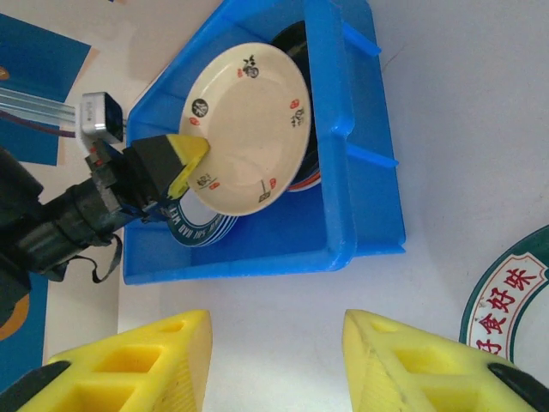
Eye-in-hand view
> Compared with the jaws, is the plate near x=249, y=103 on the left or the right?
Left
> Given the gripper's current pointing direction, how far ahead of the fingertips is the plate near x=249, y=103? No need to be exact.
Around 25 centimetres
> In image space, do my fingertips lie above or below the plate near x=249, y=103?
Below
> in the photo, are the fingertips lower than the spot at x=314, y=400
No
